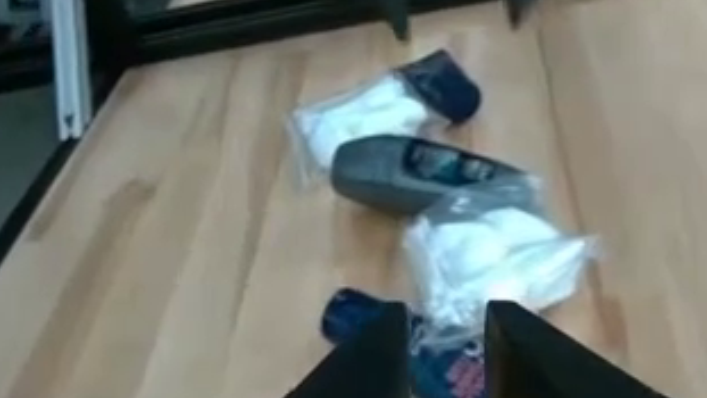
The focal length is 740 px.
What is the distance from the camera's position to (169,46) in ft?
2.255

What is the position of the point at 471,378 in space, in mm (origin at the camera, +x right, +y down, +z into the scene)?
(52, 78, 319)

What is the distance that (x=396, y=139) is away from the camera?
0.426 metres

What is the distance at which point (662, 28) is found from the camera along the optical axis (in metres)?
0.523

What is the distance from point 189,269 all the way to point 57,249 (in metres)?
0.112

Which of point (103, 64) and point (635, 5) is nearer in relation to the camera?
point (635, 5)

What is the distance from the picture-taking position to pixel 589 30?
1.787 feet

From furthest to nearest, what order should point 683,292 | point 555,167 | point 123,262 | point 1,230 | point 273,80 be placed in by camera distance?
point 273,80 → point 1,230 → point 123,262 → point 555,167 → point 683,292

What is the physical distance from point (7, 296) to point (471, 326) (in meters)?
0.304

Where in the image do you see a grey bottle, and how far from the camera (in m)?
(428, 171), 0.406 m

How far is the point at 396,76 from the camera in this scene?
0.517 meters

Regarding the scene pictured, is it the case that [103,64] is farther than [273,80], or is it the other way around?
[103,64]

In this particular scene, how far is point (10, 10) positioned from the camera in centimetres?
222.2

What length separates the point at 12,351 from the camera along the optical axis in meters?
0.432

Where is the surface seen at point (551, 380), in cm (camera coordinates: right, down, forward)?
(2.1, 1.9, 7.8)

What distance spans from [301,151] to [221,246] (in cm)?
9.7

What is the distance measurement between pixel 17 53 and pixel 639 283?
0.627 metres

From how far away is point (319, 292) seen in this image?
40.4 centimetres
